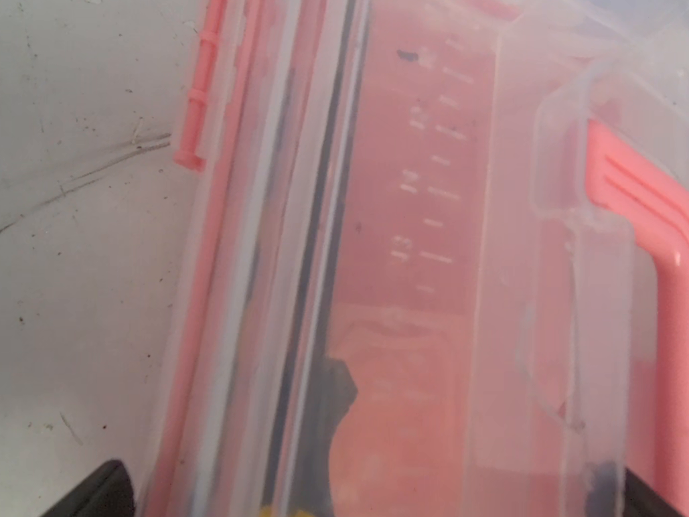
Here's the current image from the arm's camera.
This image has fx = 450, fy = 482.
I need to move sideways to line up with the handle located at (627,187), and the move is 6 cm to the right.
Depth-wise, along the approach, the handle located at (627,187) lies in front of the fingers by 3 cm.
